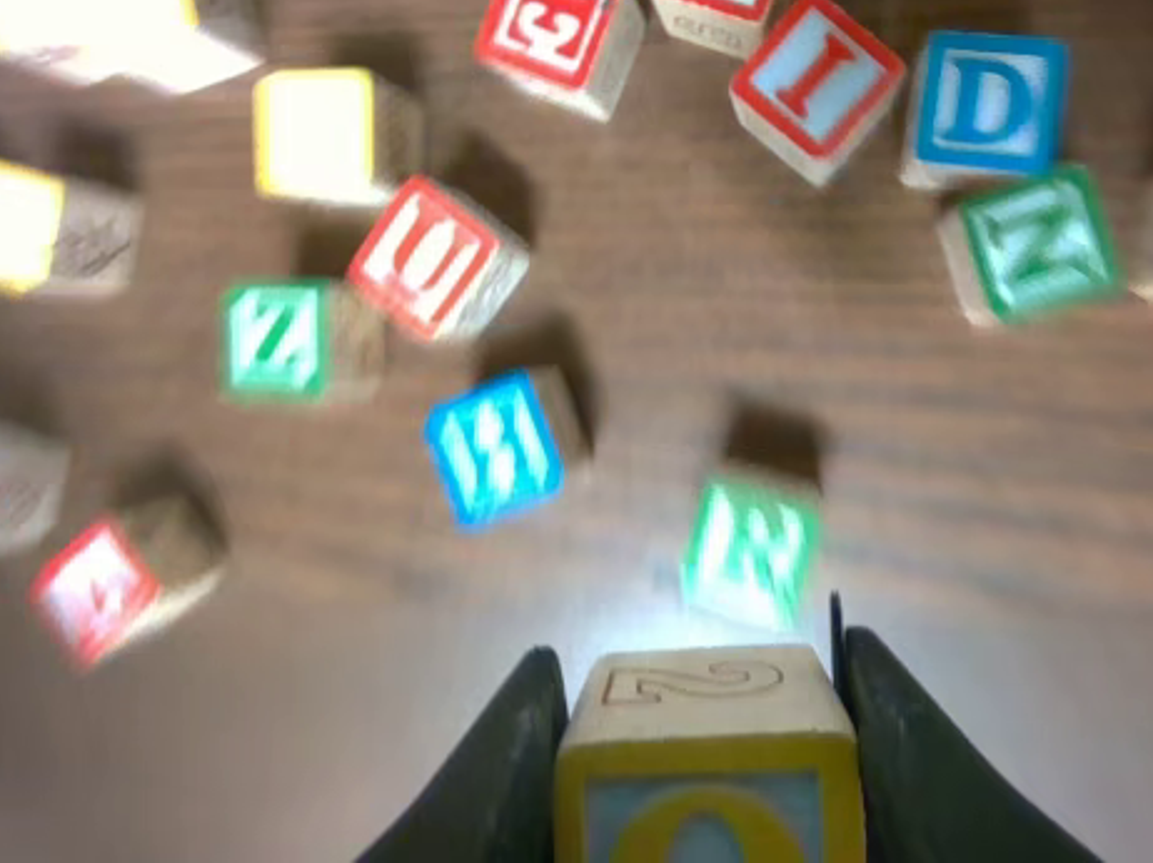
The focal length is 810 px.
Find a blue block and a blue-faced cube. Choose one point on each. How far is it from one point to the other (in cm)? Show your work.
Blue block: pixel (485, 435), depth: about 21.0 cm
Blue-faced cube: pixel (992, 76), depth: about 18.4 cm
Difference across the image: about 14.7 cm
Depth difference = 21.0 - 18.4 = 2.6 cm
Distance = sqrt(difference across the image^2 + depth difference^2) = sqrt(14.7^2 + 2.6^2) = 14.9 cm
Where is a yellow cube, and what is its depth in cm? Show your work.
Location: (335, 118)
Edge pixels: (255, 135), (420, 135)
Span in pixels = 420 - 255 = 165 px
Actual span: about 4.2 cm
Distance from the camera = focal length * actual span / span in pixels = 810 * 4.2 / 165 = 20.6 cm
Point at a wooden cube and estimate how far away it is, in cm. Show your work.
Location: (707, 759)
Edge pixels: (557, 754), (857, 754)
Span in pixels = 857 - 557 = 300 px
Actual span: about 2.8 cm
Distance from the camera = focal length * actual span / span in pixels = 810 * 2.8 / 300 = 7.6 cm
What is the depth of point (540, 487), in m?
0.209
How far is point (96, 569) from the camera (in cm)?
23.1
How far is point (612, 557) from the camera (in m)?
0.239
